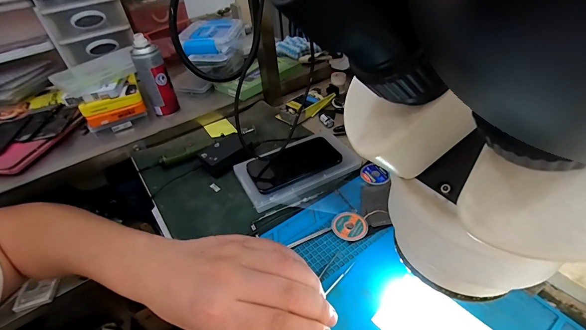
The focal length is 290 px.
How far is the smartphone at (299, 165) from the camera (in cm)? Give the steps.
Edges: (252, 180), (336, 149)
Real size parallel to the image plane ≈ 14.7 cm
Size in pixels = √((336 - 252)² + (180 - 149)²) = 90 px
Depth = focal length × real size / size in pixels = 290 × 14.7 / 90 = 47.4 cm
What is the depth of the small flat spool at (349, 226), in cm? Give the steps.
Edges: (331, 227), (368, 227)
Real size parallel to the image plane ≈ 5.0 cm
Size in pixels = 368 - 331 = 37 px
Depth = focal length × real size / size in pixels = 290 × 5.0 / 37 = 39.2 cm
